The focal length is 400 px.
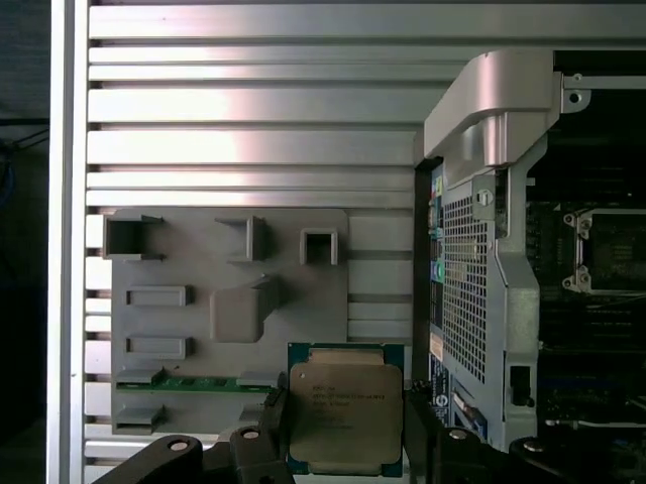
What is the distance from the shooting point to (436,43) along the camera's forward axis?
0.367m

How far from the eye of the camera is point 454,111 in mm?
233

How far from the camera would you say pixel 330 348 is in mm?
169

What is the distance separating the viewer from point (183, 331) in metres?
0.367

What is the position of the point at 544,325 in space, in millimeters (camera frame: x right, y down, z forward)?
(193, 67, 344)

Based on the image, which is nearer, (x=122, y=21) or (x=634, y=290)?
(x=634, y=290)

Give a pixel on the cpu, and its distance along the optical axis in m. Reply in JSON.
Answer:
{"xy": [344, 415], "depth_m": 0.152}

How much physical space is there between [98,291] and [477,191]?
1.142 ft

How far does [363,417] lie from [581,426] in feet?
0.715

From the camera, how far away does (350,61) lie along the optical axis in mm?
369

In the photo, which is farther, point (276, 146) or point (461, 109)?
point (276, 146)

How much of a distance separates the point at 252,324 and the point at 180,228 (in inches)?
7.13

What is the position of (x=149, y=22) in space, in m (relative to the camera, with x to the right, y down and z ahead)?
(-0.163, -0.214, 0.376)

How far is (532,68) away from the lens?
19.6 cm

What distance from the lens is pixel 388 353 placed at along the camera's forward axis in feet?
0.558

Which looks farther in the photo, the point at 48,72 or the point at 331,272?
the point at 48,72

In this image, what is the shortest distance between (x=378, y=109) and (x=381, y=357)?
0.271 meters

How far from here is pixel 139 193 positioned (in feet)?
1.234
